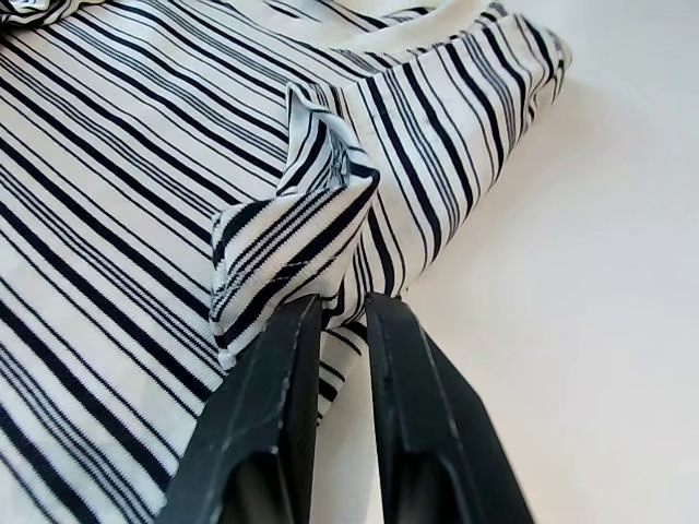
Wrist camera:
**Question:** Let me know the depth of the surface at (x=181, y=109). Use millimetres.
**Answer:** Estimated at 147 mm.

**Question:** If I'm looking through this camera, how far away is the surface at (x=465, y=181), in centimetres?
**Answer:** It's about 13.1 cm away.

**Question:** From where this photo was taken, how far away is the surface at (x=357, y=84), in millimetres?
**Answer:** 143 mm from the camera.

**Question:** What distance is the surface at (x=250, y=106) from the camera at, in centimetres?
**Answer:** The surface at (x=250, y=106) sits about 14.9 cm away.

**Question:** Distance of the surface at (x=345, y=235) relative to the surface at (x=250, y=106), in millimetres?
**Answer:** It's about 90 mm.

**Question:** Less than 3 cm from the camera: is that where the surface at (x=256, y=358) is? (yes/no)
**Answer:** no

